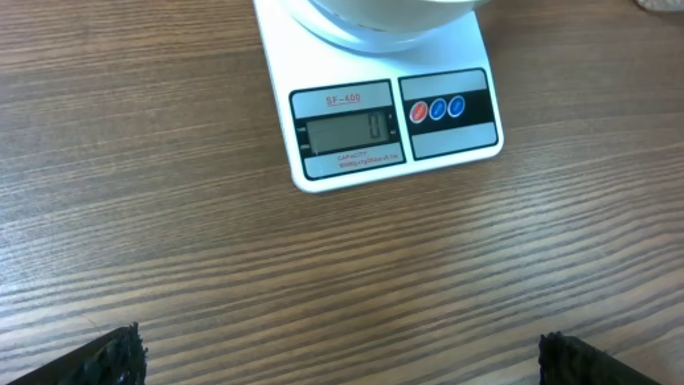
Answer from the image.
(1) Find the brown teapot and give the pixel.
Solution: Not in view.
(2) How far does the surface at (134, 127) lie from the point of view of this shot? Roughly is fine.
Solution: 0.26 meters.
